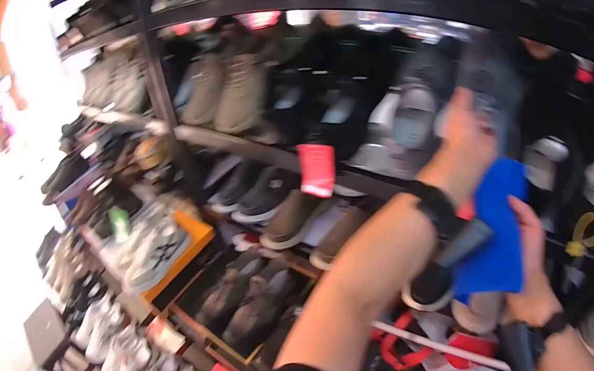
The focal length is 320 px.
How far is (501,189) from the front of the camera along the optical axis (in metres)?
0.34

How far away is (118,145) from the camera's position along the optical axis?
1.18 meters

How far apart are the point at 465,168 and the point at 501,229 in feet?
0.28

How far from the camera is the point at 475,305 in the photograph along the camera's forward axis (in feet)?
1.73

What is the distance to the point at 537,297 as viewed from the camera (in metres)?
0.27

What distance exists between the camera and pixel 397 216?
1.035ft

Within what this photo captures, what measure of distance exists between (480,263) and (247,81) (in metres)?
0.57

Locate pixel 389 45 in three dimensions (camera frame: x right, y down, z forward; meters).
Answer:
(0.186, -0.306, 0.624)

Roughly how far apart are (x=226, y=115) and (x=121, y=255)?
1.978 feet

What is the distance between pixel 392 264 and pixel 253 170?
0.64 meters

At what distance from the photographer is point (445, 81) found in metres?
0.47

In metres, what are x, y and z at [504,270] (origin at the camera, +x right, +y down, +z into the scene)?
(0.234, 0.094, 0.301)

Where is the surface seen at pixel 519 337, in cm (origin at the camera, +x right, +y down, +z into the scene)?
(23.4, 16.0, 25.4)

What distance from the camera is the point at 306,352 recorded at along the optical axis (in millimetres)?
243

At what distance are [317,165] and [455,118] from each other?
24.9 centimetres

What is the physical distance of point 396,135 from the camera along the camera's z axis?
516 millimetres

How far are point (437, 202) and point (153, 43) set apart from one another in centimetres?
74.8

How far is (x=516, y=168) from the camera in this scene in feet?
1.13
